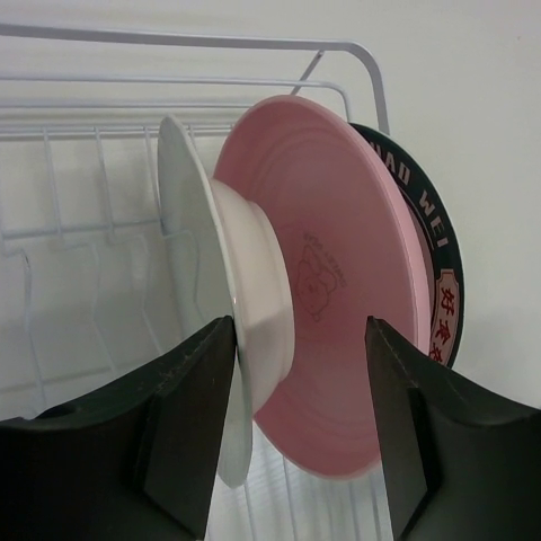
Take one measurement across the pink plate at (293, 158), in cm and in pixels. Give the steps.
Physical size ≈ 17.0 cm
Edges: (298, 97), (362, 471)
Size in the image = √((362 − 298)² + (471 − 97)²) = 379 px
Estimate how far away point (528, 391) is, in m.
0.46
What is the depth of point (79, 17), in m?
0.29
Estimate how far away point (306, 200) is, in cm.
23.8
